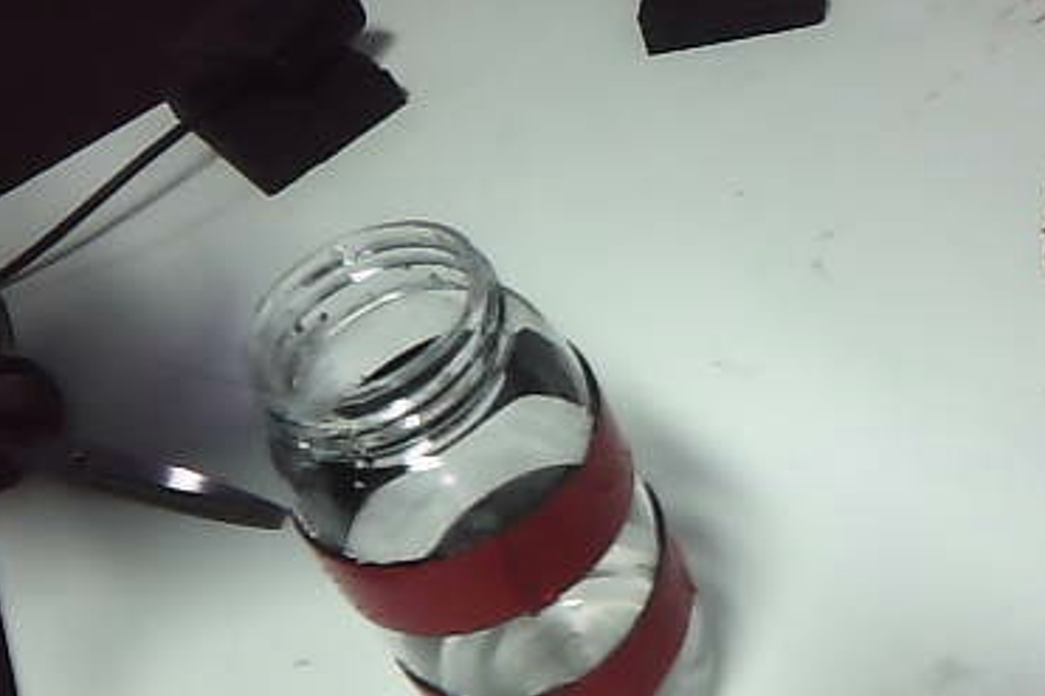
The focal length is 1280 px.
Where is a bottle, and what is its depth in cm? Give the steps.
Pixel: (474, 502)
Edges: (355, 608), (613, 420)
Size in the image = √((613 − 355)² + (608 − 420)²) = 319 px
True size ≈ 6.0 cm
Depth = focal length × true size / size in the image = 1280 × 6.0 / 319 = 24.1 cm
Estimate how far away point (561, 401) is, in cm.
23.2
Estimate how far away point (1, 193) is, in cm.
58.1
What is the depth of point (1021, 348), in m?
0.348
